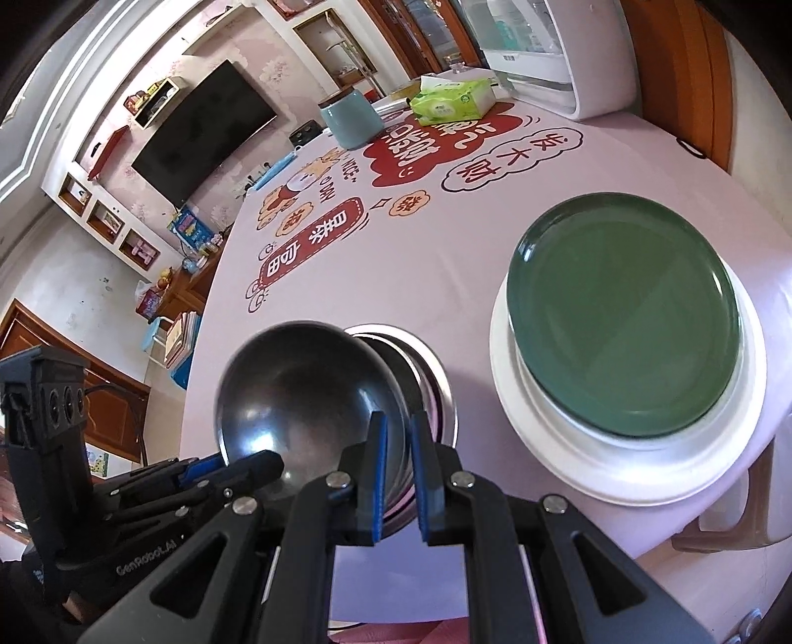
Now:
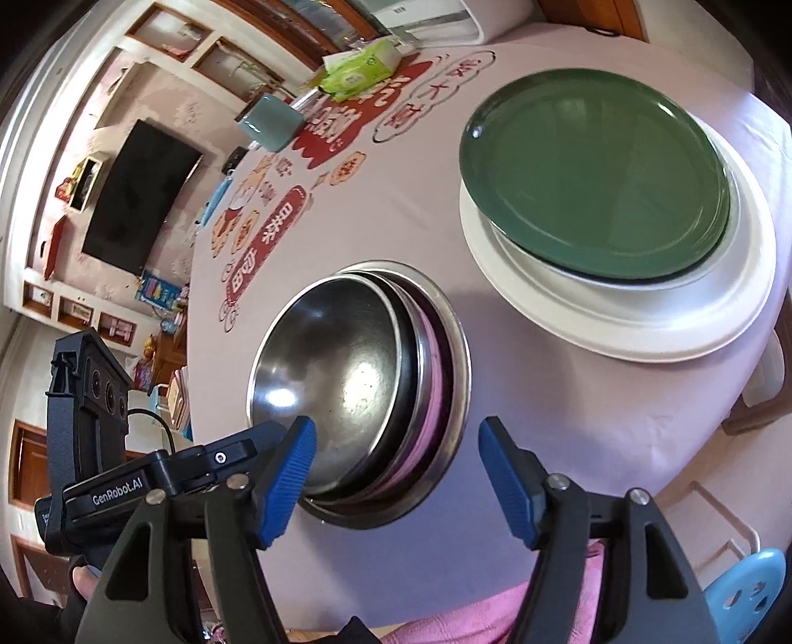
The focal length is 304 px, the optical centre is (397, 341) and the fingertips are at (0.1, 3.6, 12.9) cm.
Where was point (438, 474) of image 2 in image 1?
[395, 528]
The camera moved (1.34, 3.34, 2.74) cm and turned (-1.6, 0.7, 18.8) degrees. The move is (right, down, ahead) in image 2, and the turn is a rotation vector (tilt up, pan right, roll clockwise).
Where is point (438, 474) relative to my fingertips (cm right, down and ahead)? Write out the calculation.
Same point in image 1: (395, 528)
Lens distortion: too large to triangulate
Depth ≈ 11.4 cm
Right of the camera ≈ 1.7 cm
Down from the camera ≈ 5.4 cm
From the fingertips = (right, down, depth) − fingertips = (1.7, 5.4, 11.4) − (0.1, 3.6, 12.9) = (1.6, 1.8, -1.5) cm
Would closing now pinch that exact spot? maybe
